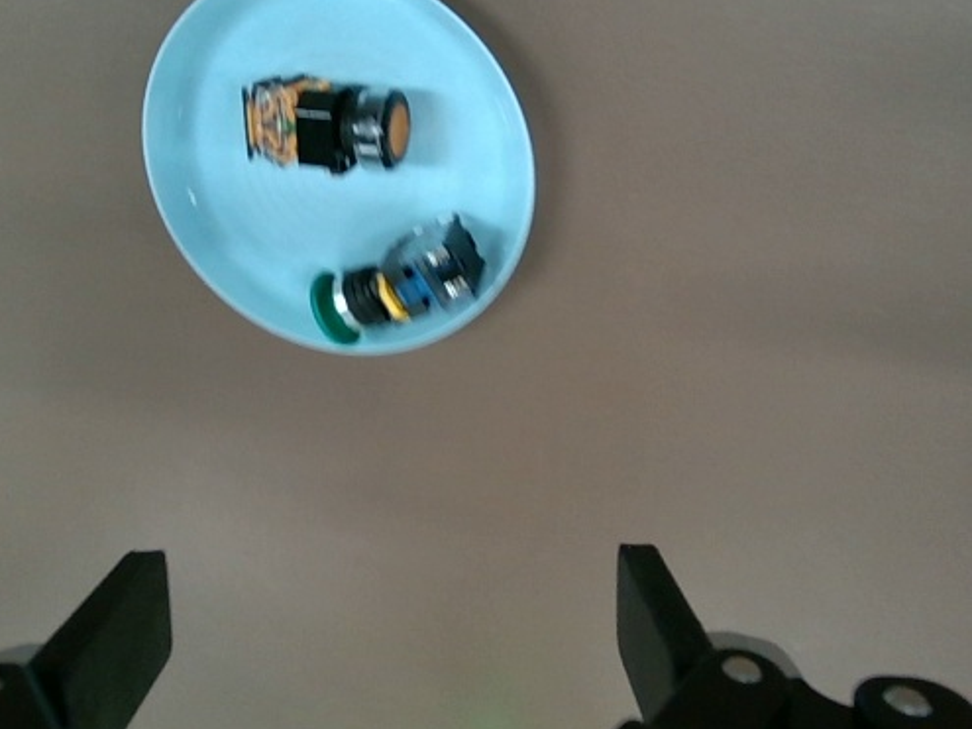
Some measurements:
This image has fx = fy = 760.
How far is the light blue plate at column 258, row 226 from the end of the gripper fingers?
roughly 25.0 centimetres
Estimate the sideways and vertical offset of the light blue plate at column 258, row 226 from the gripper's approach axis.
8.5 centimetres left / 6.6 centimetres up
